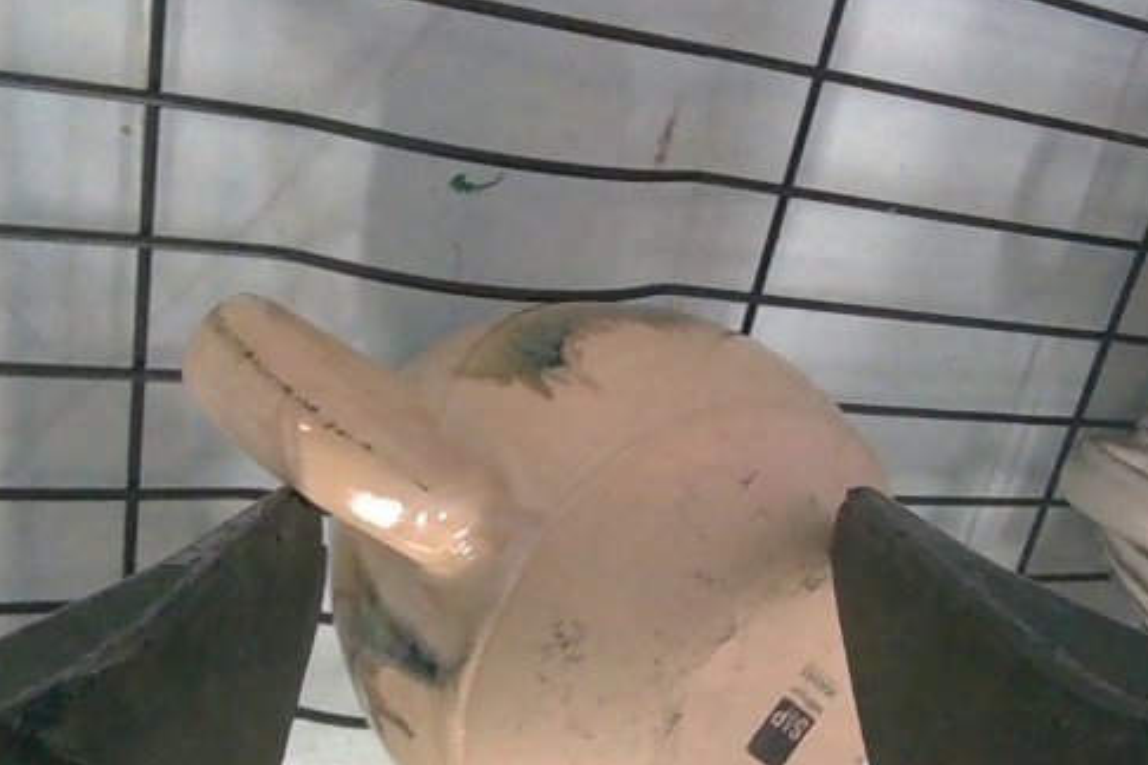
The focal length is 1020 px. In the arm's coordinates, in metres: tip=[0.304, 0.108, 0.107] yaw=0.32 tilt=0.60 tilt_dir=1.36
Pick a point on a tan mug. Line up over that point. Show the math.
Tan mug: pixel (582, 482)
Spot straight below the gripper: (575, 505)
Error right in the image: about 0.000 m
Error up in the image: about 0.004 m
Image right, in the arm's axes = (cos(yaw), sin(yaw)) = (cos(0.32), sin(0.32)) = (0.949, 0.315)
Image up, in the arm's axes = (-sin(yaw), cos(yaw)) = (-0.315, 0.949)
Move = error right * image right + error up * image up = 0.000 * (0.949, 0.315) + 0.004 * (-0.315, 0.949) = (-0.001, 0.004) m
New position = tip + move = (0.304, 0.108) + (-0.001, 0.004) = (0.303, 0.112) m
Length of the move = sqrt((-0.001)^2 + 0.004^2) = 0.004 m
Lined up before moving (within 0.02 m)? 0.004 < 0.02, so yes
